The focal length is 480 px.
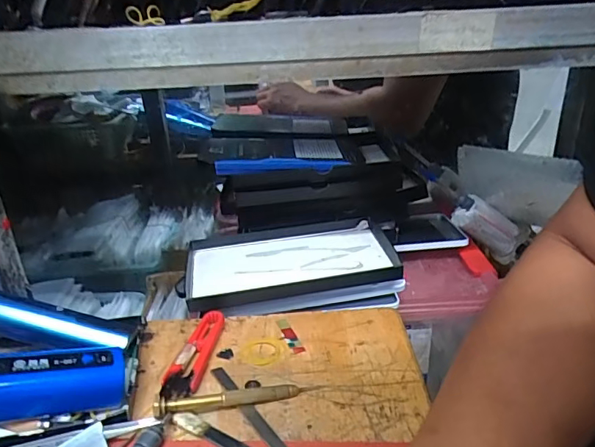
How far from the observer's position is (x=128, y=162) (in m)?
0.808

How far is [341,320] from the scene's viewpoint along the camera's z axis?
1.296ft

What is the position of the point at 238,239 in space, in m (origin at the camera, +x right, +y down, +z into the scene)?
(-0.060, 0.016, 0.488)

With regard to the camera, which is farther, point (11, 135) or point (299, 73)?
point (11, 135)

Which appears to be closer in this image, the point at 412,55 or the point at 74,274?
the point at 412,55

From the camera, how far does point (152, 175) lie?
828 mm

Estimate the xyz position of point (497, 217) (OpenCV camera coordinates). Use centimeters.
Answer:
(24.0, -0.7, 57.9)

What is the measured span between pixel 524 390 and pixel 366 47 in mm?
225

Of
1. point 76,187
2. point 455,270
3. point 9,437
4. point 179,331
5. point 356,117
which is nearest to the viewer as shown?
point 9,437

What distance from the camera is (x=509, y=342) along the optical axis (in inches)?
10.42

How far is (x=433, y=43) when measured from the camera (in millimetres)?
319

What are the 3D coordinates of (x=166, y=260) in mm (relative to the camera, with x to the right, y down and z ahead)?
(-180, 51, 663)

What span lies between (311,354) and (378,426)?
77mm

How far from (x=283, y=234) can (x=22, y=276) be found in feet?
0.776

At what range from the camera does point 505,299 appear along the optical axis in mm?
295

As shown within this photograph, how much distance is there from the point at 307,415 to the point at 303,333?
8.1 centimetres

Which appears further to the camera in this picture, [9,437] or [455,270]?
[455,270]

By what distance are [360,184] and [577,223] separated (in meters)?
0.228

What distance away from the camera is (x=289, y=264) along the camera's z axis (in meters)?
0.457

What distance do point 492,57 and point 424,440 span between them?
245 mm

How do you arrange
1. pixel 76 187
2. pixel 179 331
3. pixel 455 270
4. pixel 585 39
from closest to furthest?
1. pixel 585 39
2. pixel 179 331
3. pixel 455 270
4. pixel 76 187

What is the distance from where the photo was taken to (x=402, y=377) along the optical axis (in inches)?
13.13

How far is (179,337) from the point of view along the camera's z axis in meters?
0.382
